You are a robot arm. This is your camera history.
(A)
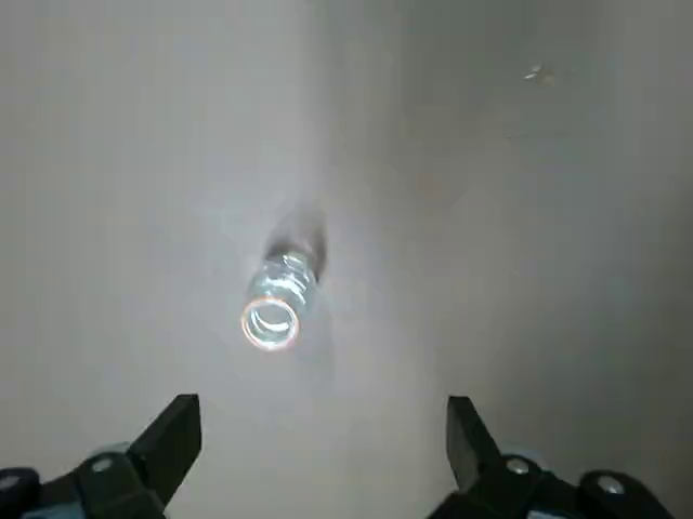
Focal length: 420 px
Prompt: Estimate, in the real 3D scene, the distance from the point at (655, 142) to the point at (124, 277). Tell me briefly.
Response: They're about 0.499m apart.

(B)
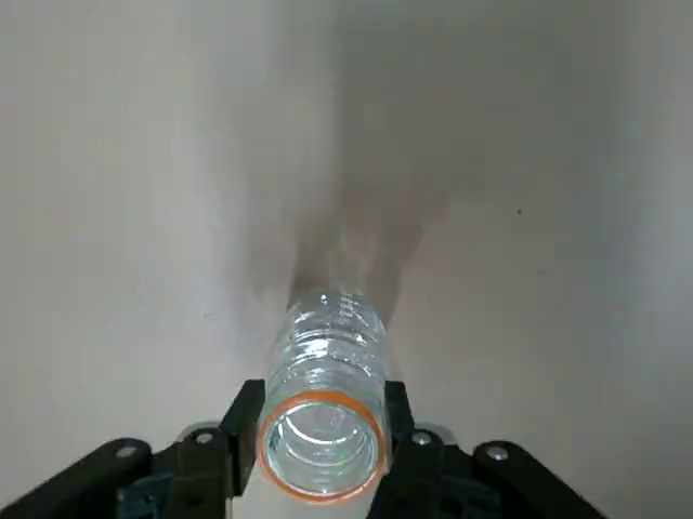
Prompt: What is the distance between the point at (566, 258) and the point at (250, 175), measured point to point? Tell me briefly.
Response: roughly 0.168m

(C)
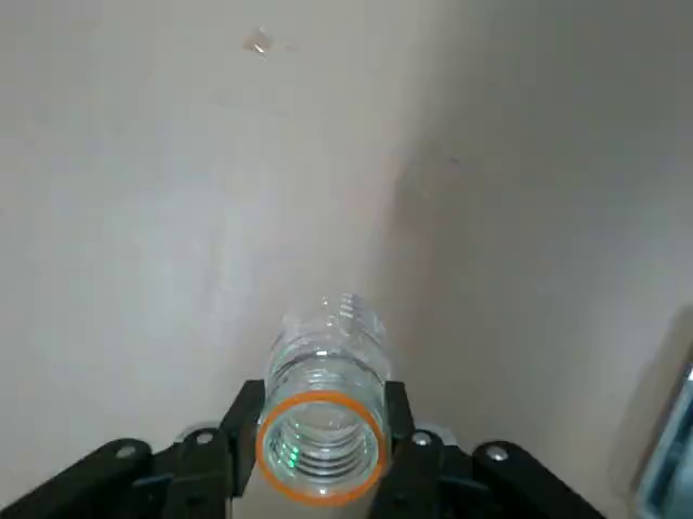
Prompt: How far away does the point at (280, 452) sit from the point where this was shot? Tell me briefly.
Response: About 0.142m.

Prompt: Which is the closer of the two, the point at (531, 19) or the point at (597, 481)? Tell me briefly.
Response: The point at (531, 19) is nearer the lens.

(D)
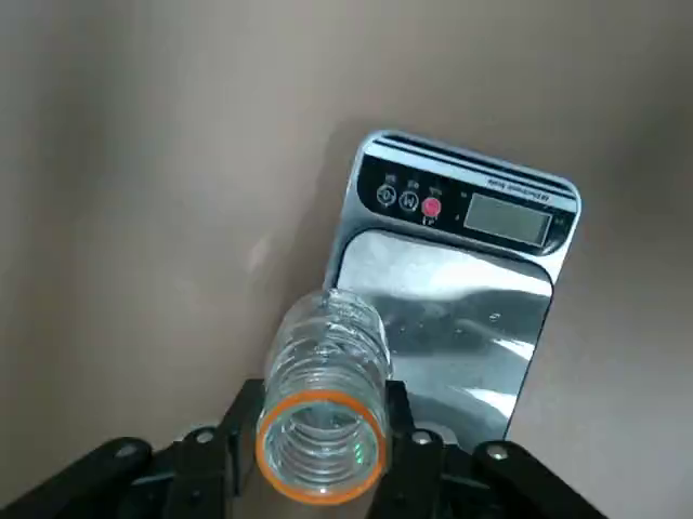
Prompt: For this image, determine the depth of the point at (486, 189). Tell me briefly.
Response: I'd estimate 0.261m.

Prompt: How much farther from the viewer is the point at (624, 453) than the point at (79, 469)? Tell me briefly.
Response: The point at (624, 453) sits 0.226m further back.

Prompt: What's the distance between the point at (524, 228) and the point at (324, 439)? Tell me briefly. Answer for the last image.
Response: About 0.190m.

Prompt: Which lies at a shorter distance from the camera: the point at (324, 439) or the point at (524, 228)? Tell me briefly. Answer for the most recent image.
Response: The point at (324, 439) is closer.

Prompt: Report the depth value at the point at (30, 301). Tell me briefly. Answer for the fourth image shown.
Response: Roughly 0.274m from the viewpoint.

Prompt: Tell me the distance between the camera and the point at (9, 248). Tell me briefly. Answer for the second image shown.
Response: I'd estimate 0.220m.

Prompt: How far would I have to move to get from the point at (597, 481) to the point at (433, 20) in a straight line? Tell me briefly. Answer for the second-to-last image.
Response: Close to 0.441m.

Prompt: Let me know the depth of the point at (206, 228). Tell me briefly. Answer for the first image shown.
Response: It's about 0.387m away.

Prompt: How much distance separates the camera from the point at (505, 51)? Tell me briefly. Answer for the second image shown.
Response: About 0.196m from the camera.

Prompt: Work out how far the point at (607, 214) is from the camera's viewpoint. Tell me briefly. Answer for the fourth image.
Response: About 0.282m from the camera.

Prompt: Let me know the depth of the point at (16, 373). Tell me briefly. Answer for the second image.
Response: About 0.237m from the camera.

